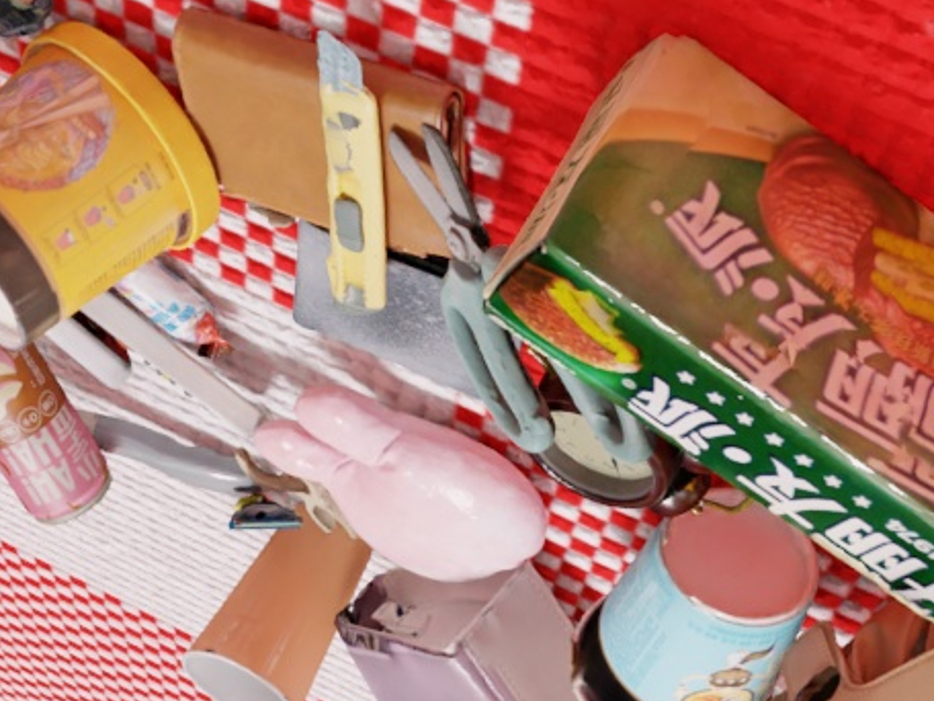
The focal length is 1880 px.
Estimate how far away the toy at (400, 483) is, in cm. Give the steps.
Edges: (272, 418), (520, 566)
Actual size across the line of sight: about 15.6 cm
Apparent size = sqrt((520 - 272)^2 + (566 - 418)^2) = 289 px
Depth = focal length * actual size / apparent size = 1880 * 15.6 / 289 = 101.5 cm
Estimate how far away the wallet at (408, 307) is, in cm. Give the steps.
Edges: (298, 224), (477, 397)
Actual size across the line of sight: about 12.1 cm
Apparent size = sqrt((477 - 298)^2 + (397 - 224)^2) = 249 px
Depth = focal length * actual size / apparent size = 1880 * 12.1 / 249 = 91.4 cm
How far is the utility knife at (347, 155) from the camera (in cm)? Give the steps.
Edges: (346, 44), (360, 309)
Actual size across the line of sight: about 11.4 cm
Apparent size = sqrt((360 - 346)^2 + (309 - 44)^2) = 265 px
Depth = focal length * actual size / apparent size = 1880 * 11.4 / 265 = 80.9 cm
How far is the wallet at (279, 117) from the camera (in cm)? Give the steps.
Edges: (175, 68), (468, 165)
Actual size across the line of sight: about 13.5 cm
Apparent size = sqrt((468 - 175)^2 + (165 - 68)^2) = 309 px
Depth = focal length * actual size / apparent size = 1880 * 13.5 / 309 = 82.1 cm
